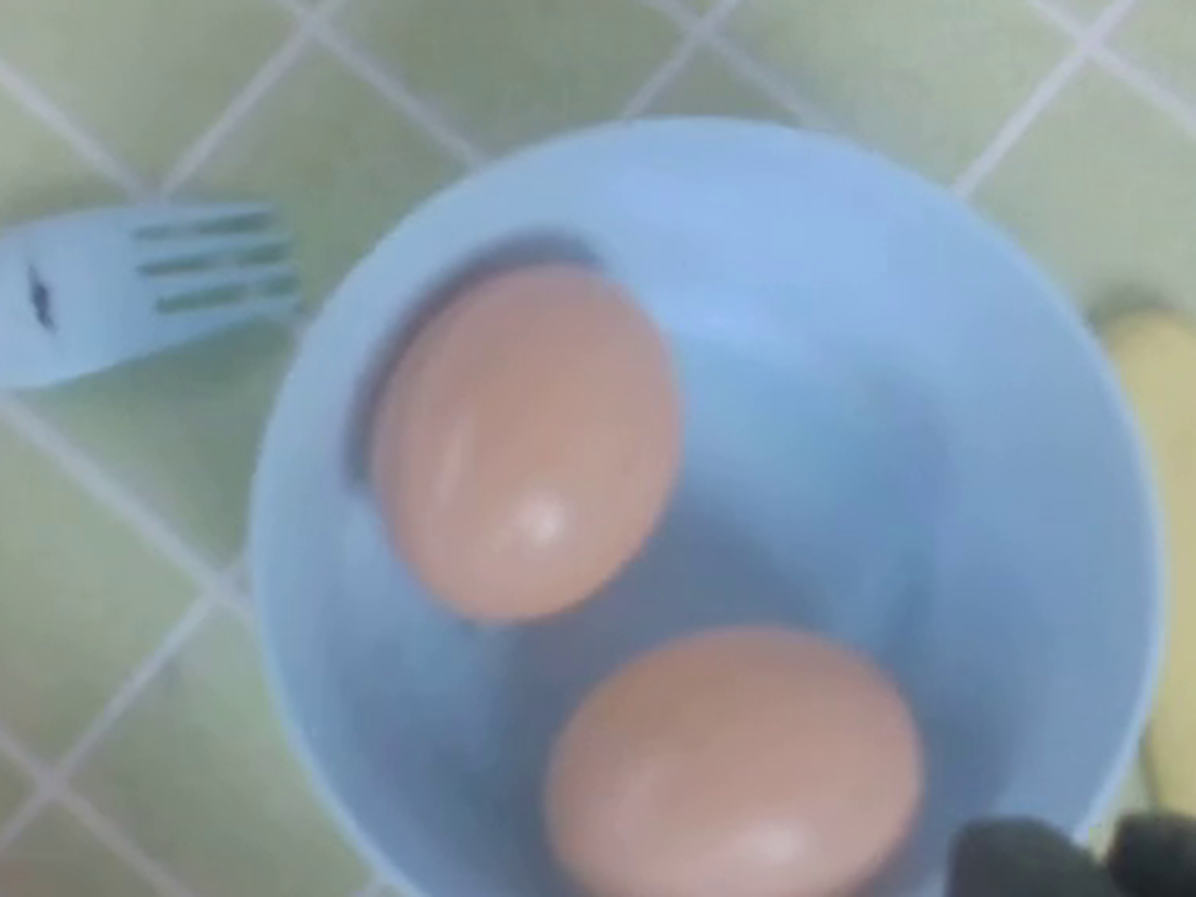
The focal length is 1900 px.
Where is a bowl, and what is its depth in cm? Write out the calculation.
Pixel: (919, 487)
Opposite edges: (367, 848), (1038, 273)
Span in pixels = √((1038 − 367)² + (848 − 273)²) = 884 px
Real span ≈ 12.4 cm
Distance = focal length × real span ÷ span in pixels = 1900 × 12.4 ÷ 884 = 26.7 cm
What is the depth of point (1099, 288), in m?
0.32
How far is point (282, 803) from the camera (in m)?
0.30
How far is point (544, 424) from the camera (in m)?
0.27
